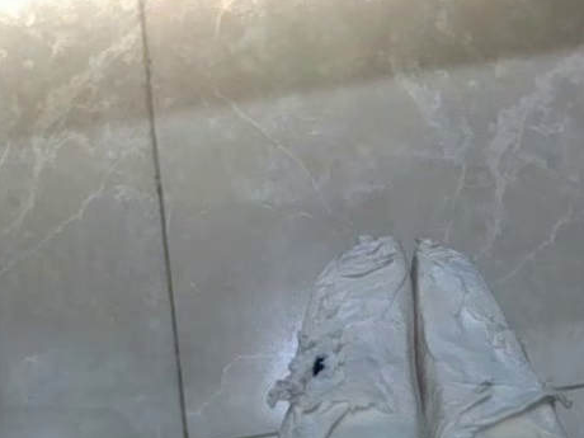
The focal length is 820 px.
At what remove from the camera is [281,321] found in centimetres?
76.6

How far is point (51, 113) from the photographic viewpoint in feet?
2.823

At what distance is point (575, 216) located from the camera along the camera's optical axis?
0.780 meters

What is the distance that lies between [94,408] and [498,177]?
443mm

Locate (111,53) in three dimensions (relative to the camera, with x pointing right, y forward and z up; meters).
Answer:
(-0.187, 0.879, 0.167)

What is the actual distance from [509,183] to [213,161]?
0.955 ft

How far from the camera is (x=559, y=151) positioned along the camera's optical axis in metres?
0.805

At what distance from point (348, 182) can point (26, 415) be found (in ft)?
1.233

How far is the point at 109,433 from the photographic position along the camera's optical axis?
0.742 meters

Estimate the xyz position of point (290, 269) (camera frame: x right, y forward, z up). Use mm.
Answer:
(-3, 784, -50)

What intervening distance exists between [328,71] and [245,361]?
308mm

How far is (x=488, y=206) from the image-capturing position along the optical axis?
2.593ft

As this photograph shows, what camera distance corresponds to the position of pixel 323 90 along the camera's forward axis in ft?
2.779

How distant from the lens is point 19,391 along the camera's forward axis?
76.2 centimetres

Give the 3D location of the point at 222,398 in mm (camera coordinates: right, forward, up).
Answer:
(-65, 745, -165)

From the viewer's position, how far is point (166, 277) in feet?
2.592

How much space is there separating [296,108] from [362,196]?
0.377 feet

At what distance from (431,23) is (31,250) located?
18.23 inches
